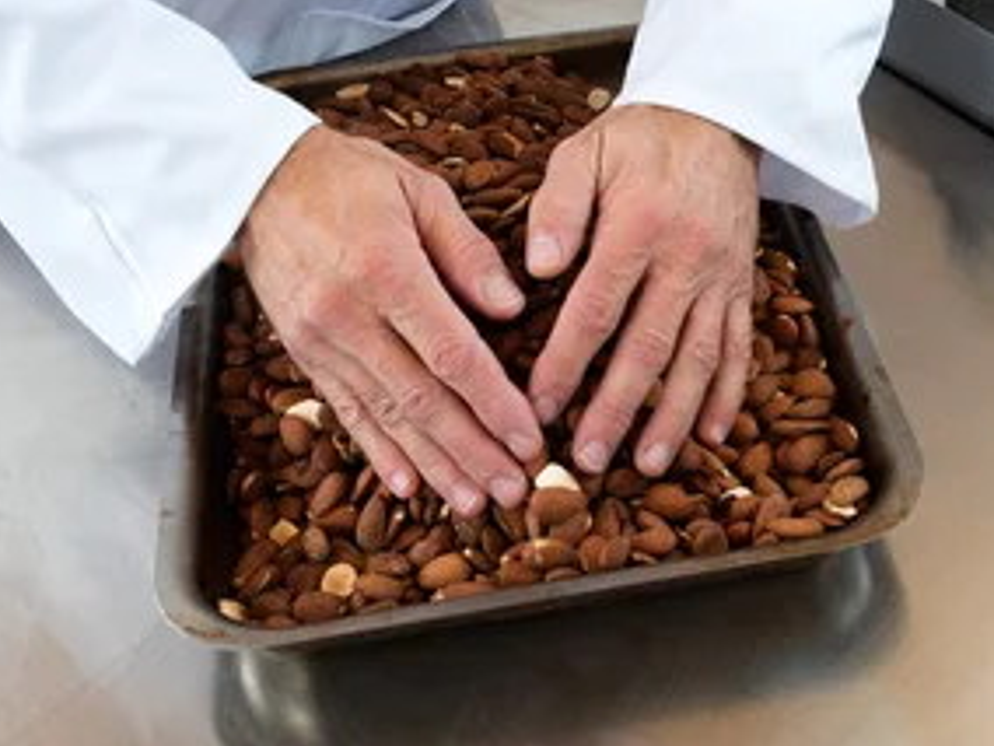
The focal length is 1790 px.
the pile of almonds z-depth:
31.0 inches
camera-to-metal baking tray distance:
33.1 inches
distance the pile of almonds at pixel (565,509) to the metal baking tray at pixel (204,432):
7.2 inches
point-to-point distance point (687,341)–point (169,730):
11.4 inches
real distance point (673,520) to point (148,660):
9.9 inches
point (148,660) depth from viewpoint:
32.5 inches
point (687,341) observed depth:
33.0 inches
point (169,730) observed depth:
31.4 inches
